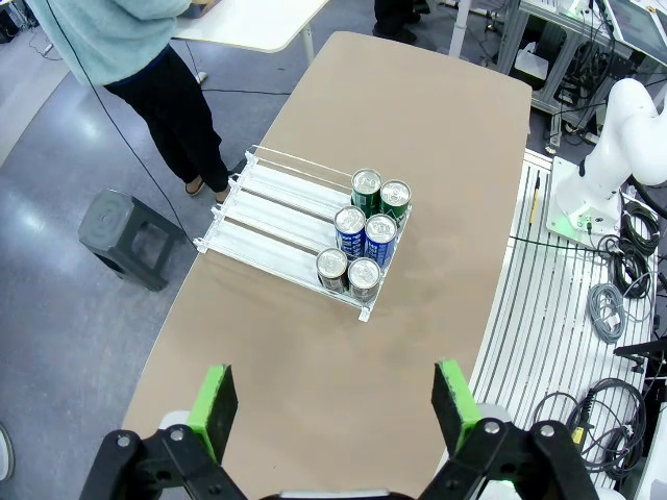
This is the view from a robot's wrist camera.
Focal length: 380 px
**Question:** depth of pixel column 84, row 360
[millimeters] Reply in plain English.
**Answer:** Pixel column 84, row 360 lies at roughly 1554 millimeters from the camera.

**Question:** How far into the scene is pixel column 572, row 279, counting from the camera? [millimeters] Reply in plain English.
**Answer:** From where the picture was taken, pixel column 572, row 279 is about 825 millimeters away.

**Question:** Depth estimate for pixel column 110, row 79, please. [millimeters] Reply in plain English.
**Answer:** Looking through the camera, pixel column 110, row 79 is about 888 millimeters away.

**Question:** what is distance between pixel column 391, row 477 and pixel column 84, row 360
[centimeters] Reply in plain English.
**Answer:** Pixel column 391, row 477 and pixel column 84, row 360 sit about 168.8 centimeters from each other.

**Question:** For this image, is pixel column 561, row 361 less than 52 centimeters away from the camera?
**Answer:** Nope

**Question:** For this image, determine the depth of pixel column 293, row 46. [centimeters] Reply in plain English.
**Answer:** In camera coordinates, pixel column 293, row 46 has a depth of 223.1 centimeters.

